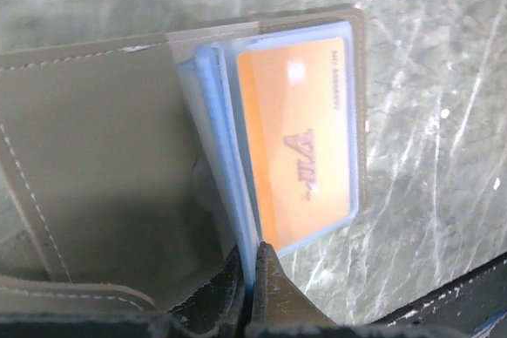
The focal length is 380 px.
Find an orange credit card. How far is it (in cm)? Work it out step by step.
Position in the image: (293, 74)
Edge pixels: (289, 45), (314, 233)
Size in the image = √((314 − 289)² + (233 − 45)²) = 190 px
Actual size ≈ 8.4 cm
Distance from the camera = focal length × actual size / size in the image = 380 × 8.4 / 190 = 16.8 cm
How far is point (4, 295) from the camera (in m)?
0.122
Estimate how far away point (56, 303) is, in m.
0.126
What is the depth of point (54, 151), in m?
0.121
